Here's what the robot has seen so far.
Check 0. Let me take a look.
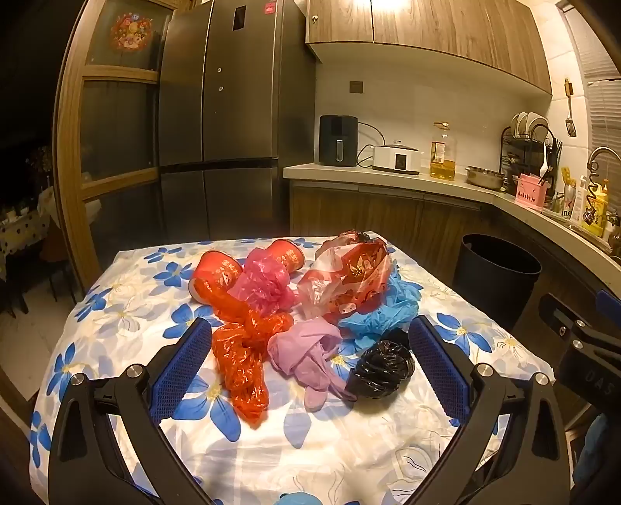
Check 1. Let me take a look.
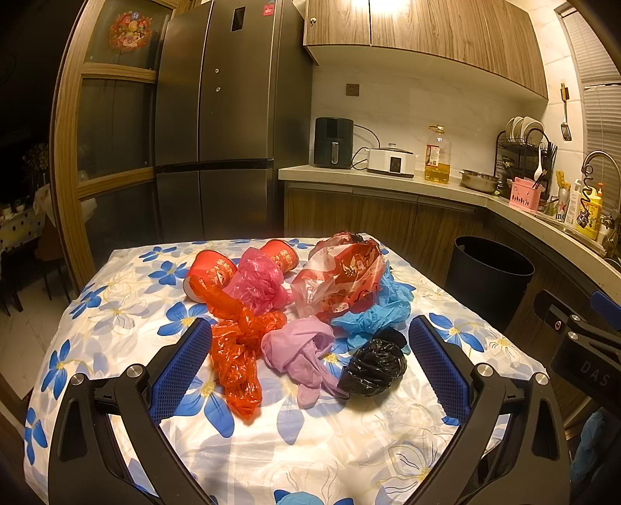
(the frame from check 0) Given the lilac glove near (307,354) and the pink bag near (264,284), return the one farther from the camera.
That's the pink bag.
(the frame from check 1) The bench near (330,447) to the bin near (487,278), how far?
Roughly 41.4 centimeters in a straight line.
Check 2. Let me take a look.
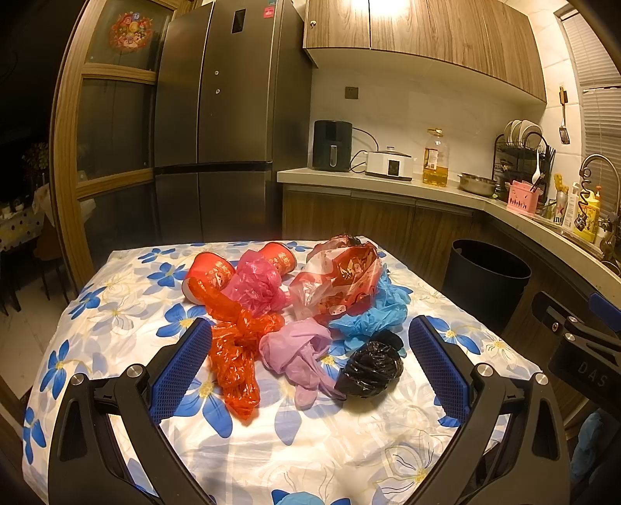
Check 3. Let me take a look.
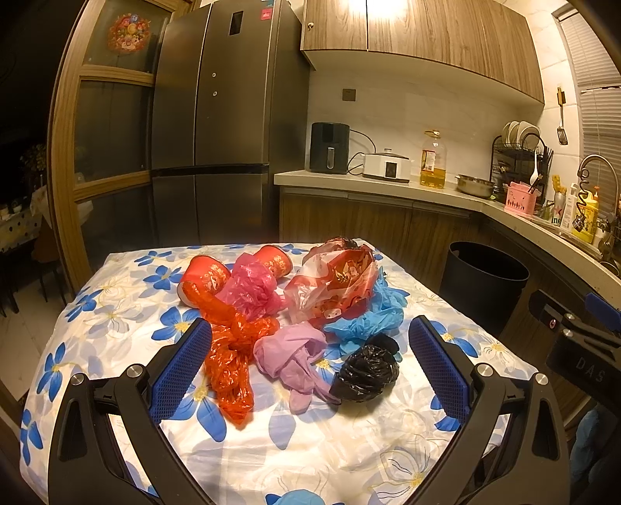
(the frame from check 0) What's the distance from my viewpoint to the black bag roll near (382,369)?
21.5 centimeters or so.
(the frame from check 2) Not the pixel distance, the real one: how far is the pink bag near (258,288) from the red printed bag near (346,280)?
Somewhere around 12.0 centimeters.
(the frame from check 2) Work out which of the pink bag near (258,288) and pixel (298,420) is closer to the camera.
Looks like pixel (298,420).
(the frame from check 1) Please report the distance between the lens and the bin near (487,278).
Approximately 37.7 centimeters.
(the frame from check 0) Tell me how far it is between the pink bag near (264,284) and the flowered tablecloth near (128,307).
Approximately 24.3 centimeters.
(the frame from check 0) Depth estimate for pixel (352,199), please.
I'd say 103.1 centimeters.
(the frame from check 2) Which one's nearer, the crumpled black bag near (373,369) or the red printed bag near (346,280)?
The crumpled black bag sits closer.
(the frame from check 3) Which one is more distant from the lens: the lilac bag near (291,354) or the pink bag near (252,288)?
The pink bag lies farther out.
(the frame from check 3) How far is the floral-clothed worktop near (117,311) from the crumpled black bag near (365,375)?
It's about 38.1 centimeters.
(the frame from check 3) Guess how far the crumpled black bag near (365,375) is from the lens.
It's about 21.8 centimeters away.
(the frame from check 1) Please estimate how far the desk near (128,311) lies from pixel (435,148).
roughly 146.3 centimeters
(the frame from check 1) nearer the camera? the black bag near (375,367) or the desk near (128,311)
Closer: the black bag
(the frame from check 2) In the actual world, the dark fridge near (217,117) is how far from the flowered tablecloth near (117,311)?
~92.1 centimeters
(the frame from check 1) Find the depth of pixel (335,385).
23.1 centimeters, roughly.
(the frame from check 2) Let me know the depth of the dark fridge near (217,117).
Approximately 88.3 centimeters.
